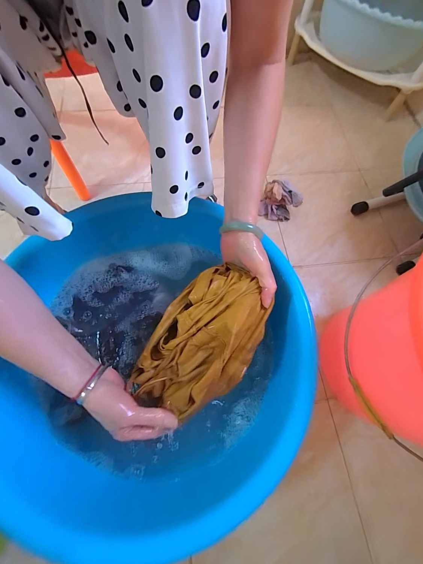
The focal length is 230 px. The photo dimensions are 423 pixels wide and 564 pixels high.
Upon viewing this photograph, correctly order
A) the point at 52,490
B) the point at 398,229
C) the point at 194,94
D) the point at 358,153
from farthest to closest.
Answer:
the point at 358,153 > the point at 398,229 > the point at 52,490 > the point at 194,94

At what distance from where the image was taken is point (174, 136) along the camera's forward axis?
24.2 cm

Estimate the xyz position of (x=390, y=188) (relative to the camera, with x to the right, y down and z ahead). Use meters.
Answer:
(0.395, -0.206, 0.505)

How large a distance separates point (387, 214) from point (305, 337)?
0.53 m

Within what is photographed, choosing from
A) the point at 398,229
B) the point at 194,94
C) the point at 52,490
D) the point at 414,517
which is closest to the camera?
the point at 194,94

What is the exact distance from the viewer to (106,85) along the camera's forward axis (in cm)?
29.2

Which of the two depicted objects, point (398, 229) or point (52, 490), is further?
point (398, 229)

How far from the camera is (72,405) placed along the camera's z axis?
0.39m

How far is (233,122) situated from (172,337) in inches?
12.18

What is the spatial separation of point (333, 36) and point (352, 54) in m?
0.08

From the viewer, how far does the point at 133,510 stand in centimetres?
31.3

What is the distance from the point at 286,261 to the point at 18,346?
1.242 ft

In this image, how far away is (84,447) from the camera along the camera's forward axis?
1.157ft

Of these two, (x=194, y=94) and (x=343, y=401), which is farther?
(x=343, y=401)

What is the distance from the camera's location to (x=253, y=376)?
0.40 metres

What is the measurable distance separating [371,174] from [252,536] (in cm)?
90.8

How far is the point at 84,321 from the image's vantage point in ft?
1.38

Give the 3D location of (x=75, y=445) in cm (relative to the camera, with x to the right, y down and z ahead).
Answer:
(-20.9, 25.2, 35.3)

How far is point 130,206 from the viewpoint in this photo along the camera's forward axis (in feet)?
1.49

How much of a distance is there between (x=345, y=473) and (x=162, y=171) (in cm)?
59.5

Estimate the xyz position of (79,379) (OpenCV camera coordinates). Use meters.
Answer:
(-0.159, 0.117, 0.275)

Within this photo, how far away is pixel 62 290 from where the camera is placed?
0.44 meters

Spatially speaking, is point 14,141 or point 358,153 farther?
point 358,153
